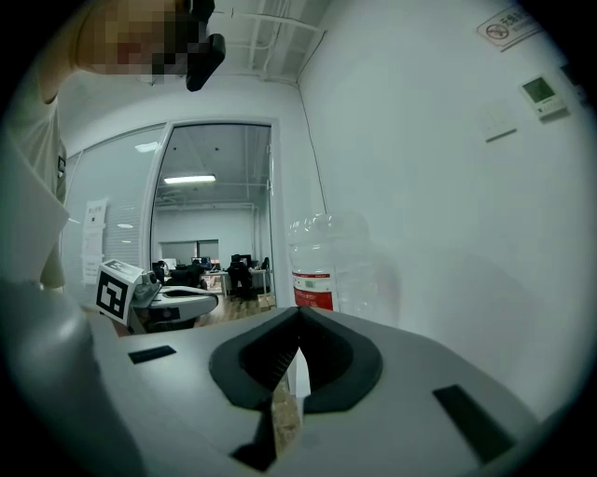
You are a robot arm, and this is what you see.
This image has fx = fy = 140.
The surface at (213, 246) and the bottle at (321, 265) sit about 461.4 cm from each other.
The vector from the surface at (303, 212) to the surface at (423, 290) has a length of 80.4 cm.
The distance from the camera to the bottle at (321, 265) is 31.8 cm.
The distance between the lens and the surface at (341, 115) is 57.2 cm.
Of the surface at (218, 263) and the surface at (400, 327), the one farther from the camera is the surface at (218, 263).
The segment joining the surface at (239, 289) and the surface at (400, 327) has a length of 395.0 cm.
